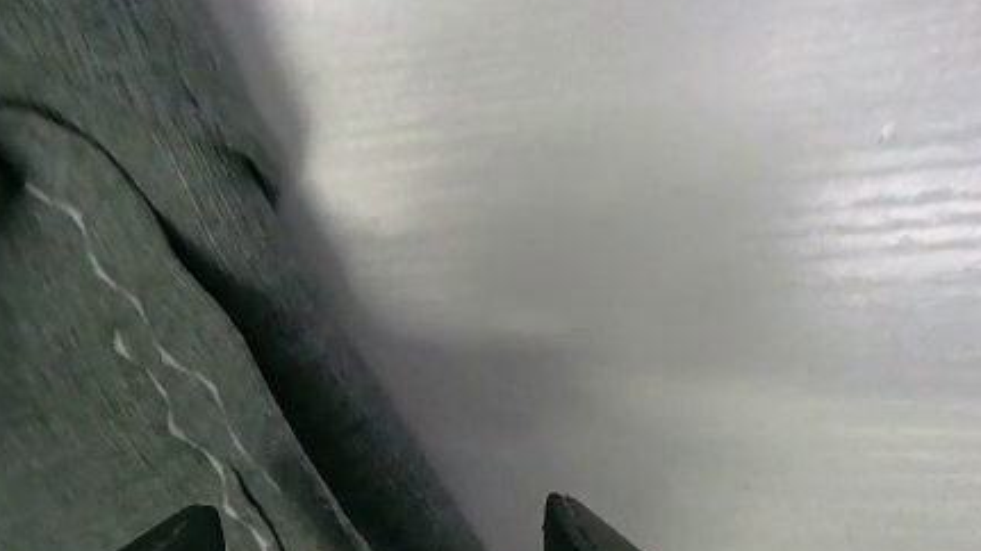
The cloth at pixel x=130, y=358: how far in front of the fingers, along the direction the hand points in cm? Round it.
6 cm from the fingertips.
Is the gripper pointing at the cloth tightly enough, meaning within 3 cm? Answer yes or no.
no
